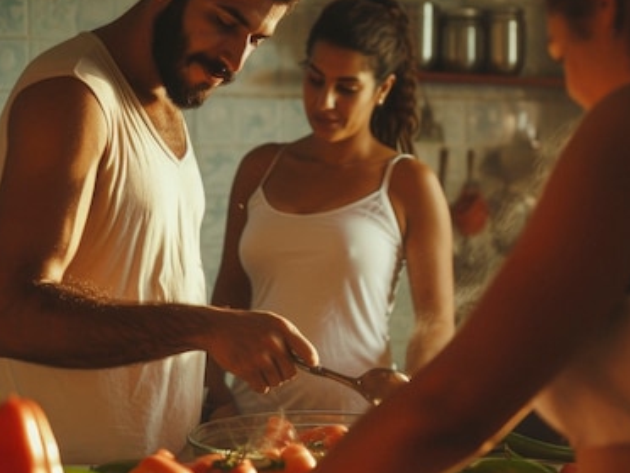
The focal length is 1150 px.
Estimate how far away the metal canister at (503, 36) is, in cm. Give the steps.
Opposite edges: (505, 5), (505, 74)
True span ≈ 21.5 cm
Span in pixels = 74 - 5 = 69 px
Depth = focal length · true span / span in pixels = 1150 · 21.5 / 69 = 358.3 cm
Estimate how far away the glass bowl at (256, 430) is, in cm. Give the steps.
Opposite edges: (187, 440), (359, 414)
True span ≈ 23.0 cm
Span in pixels = √((359 - 187)² + (440 - 414)²) = 174 px
Depth = focal length · true span / span in pixels = 1150 · 23.0 / 174 = 152.0 cm
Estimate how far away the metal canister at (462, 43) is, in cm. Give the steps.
Opposite edges: (462, 7), (462, 72)
True span ≈ 20.3 cm
Span in pixels = 72 - 7 = 65 px
Depth = focal length · true span / span in pixels = 1150 · 20.3 / 65 = 359.2 cm
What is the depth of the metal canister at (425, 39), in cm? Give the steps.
Opposite edges: (421, 1), (431, 69)
True span ≈ 21.4 cm
Span in pixels = √((431 - 421)² + (69 - 1)²) = 69 px
Depth = focal length · true span / span in pixels = 1150 · 21.4 / 69 = 356.7 cm
